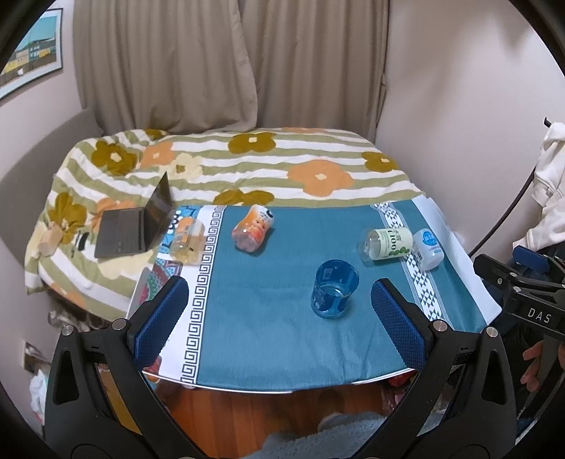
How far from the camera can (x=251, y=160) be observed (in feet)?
3.377

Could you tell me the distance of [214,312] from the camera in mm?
332

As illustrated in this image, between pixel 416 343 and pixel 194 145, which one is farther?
pixel 194 145

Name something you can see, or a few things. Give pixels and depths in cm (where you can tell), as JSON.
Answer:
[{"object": "open laptop", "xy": [136, 226], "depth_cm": 72.2}, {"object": "blue tablecloth", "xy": [268, 318], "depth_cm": 32.9}, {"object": "flowered bedspread", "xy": [247, 162], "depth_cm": 101.9}, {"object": "pale bottle", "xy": [186, 240], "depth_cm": 37.2}, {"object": "orange bottle", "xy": [253, 228], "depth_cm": 40.1}, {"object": "cup", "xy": [334, 293]}]

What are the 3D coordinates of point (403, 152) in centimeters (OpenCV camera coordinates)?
(76.2, -39.6, 115.6)

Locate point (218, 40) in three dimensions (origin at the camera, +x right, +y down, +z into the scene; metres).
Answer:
(-0.369, -1.031, 0.927)

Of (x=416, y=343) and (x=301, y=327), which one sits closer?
(x=416, y=343)

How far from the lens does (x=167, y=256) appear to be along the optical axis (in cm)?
40.5

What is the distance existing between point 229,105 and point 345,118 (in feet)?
2.767

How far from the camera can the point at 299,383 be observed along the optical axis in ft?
0.812

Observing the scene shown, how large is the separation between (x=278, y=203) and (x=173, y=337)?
2.030 ft

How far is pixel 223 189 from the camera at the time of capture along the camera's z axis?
0.890 metres

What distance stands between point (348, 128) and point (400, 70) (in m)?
0.633

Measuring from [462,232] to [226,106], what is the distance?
4.946 feet

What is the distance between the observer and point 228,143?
1145 millimetres

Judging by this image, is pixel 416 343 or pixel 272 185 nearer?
pixel 416 343

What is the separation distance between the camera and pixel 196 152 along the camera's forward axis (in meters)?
1.092

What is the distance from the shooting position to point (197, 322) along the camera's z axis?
314mm
